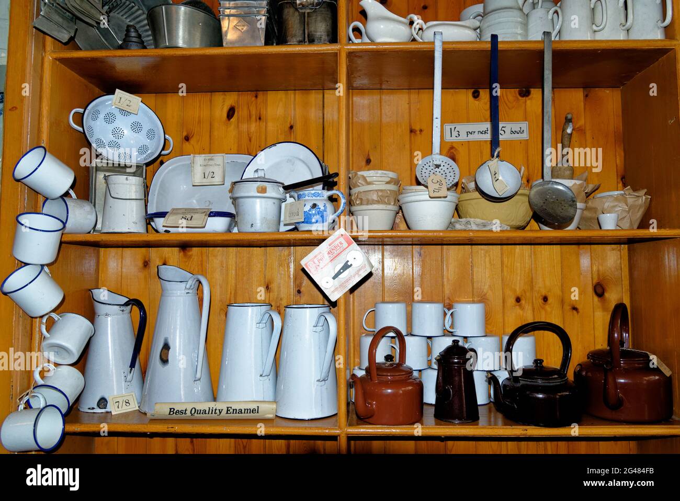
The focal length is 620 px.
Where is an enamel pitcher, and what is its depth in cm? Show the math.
Location: (179, 342)
Edges: (173, 400), (184, 271)
Size in the image = sqrt((184 - 173)^2 + (400 - 271)^2) = 129 px
Physical size: about 29.6 cm
Depth = focal length * physical size / size in the image = 620 * 29.6 / 129 = 142.3 cm
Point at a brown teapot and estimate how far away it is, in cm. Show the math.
Location: (623, 378)
Edges: (609, 319), (647, 422)
Size in the image = sqrt((647 - 609)^2 + (422 - 319)^2) = 110 px
Physical size: about 23.6 cm
Depth = focal length * physical size / size in the image = 620 * 23.6 / 110 = 133.0 cm
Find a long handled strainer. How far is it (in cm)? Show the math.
Location: (548, 189)
Edges: (545, 31), (553, 223)
Size in the image = sqrt((553 - 545)^2 + (223 - 31)^2) = 192 px
Physical size: about 42.7 cm
Depth = focal length * physical size / size in the image = 620 * 42.7 / 192 = 137.9 cm
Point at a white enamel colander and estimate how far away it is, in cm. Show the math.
Location: (123, 132)
Edges: (71, 113), (170, 149)
Size in the image = sqrt((170 - 71)^2 + (149 - 113)^2) = 105 px
Physical size: about 26.2 cm
Depth = focal length * physical size / size in the image = 620 * 26.2 / 105 = 154.7 cm
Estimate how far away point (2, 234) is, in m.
1.351
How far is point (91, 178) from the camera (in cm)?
151.2
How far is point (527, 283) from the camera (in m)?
1.568
